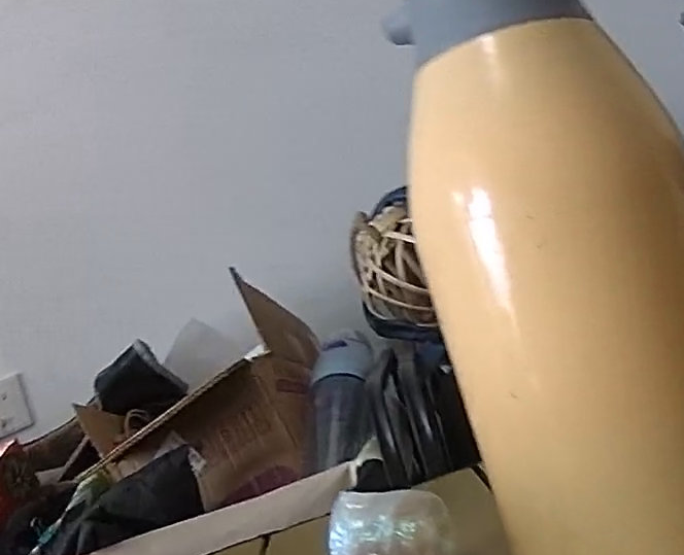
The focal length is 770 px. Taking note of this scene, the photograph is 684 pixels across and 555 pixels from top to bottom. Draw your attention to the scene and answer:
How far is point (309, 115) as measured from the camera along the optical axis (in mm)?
1214

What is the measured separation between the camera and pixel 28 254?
120.3 centimetres

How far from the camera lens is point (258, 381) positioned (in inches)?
31.42

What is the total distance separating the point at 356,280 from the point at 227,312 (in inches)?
8.41

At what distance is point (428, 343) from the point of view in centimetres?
103.0

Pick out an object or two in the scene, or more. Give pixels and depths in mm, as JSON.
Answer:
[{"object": "jug", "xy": [583, 292], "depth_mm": 298}, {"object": "wrapper", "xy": [394, 546], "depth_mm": 351}]

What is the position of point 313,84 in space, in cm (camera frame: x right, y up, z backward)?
(-5.5, 31.2, -121.7)

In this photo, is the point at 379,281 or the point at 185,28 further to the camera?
the point at 185,28

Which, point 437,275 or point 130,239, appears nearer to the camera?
point 437,275

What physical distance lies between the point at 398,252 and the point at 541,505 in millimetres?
743

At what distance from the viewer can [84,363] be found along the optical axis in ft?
3.925

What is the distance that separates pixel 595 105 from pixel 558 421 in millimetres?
136

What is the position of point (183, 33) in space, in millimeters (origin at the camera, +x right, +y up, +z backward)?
(-274, 412, -1221)

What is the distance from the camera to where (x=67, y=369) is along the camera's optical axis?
3.925 feet

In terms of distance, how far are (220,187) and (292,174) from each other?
11.3cm

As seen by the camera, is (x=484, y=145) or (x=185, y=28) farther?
(x=185, y=28)

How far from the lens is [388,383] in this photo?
67.1 centimetres

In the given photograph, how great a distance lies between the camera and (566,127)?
0.305 meters
